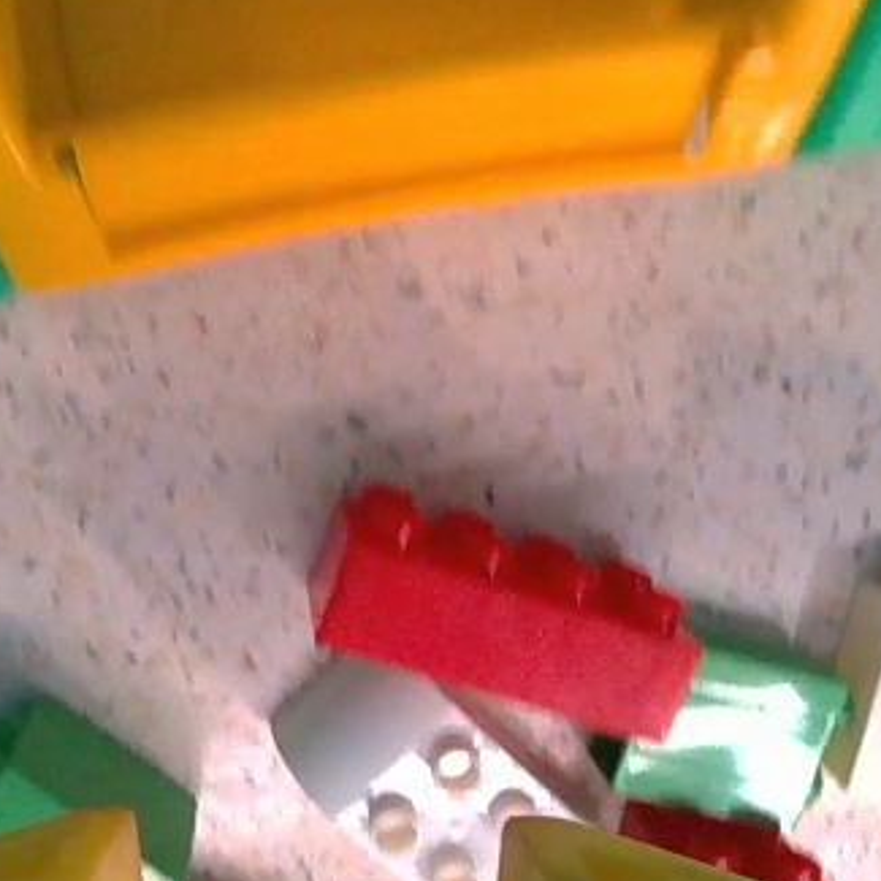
### With x increasing toward the image's left edge, which of the green lego at (x=741, y=754) or the red lego at (x=524, y=622) has the larger x?
A) the red lego B) the green lego
A

### If this photo were printed as a transparency, would the green lego at (x=741, y=754) appear on the left or right when viewed face-down?
A) right B) left
B

